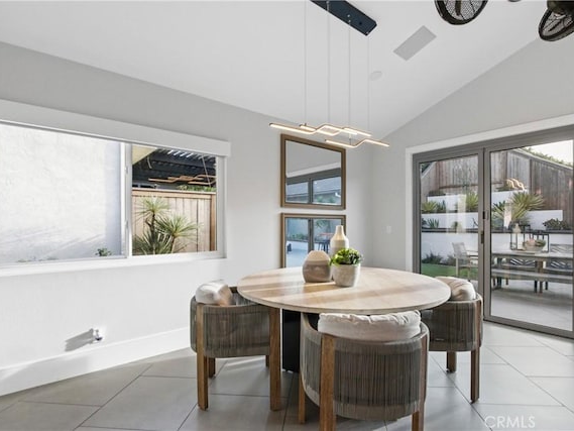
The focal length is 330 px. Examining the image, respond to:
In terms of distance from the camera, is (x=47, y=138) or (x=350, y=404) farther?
(x=47, y=138)

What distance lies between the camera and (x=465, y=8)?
1308 mm

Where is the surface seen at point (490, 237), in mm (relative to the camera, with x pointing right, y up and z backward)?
(2374, -258, -3688)

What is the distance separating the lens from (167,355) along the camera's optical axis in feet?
9.57

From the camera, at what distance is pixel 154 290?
298cm

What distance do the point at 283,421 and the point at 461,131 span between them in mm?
3638

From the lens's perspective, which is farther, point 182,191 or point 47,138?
point 182,191

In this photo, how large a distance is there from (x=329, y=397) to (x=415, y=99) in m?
3.63

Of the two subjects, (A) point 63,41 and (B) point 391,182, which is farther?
(B) point 391,182

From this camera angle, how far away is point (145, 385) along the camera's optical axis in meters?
2.38

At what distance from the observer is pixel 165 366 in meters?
2.68

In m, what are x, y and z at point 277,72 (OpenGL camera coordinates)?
(-0.08, 1.39, -3.16)

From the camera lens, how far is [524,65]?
130 inches

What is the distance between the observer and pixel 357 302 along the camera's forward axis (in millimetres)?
1734

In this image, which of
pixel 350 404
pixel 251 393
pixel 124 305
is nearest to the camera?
pixel 350 404

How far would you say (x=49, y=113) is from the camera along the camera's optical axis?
2444mm

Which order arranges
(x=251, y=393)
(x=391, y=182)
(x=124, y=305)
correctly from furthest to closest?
(x=391, y=182) → (x=124, y=305) → (x=251, y=393)

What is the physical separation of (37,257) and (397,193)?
4077 mm

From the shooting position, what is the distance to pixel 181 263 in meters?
3.13

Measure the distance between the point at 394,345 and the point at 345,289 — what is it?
660mm

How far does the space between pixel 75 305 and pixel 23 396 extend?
624 millimetres

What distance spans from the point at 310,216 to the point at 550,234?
260 centimetres

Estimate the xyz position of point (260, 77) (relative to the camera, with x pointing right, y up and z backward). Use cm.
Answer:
(-25, 134, -318)
